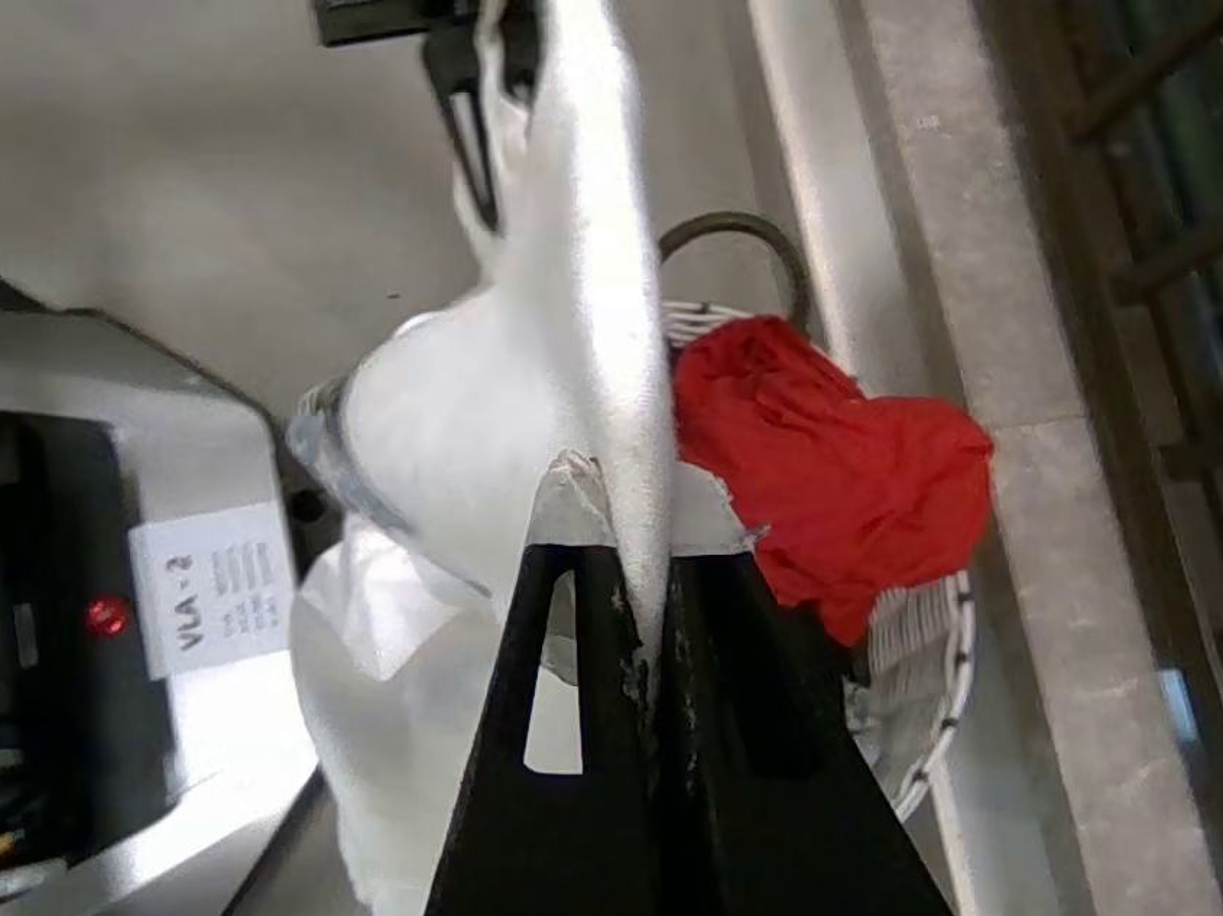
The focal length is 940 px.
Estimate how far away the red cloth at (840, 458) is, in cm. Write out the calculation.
Physical span ≈ 20.5 cm
Opposite edges: (742, 319), (927, 581)
Apparent span = √((927 − 742)² + (581 − 319)²) = 321 px
Distance from the camera = focal length × physical span / apparent span = 940 × 20.5 / 321 = 60.0 cm
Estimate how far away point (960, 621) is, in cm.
57.7
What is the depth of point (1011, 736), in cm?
68.1
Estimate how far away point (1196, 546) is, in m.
0.616
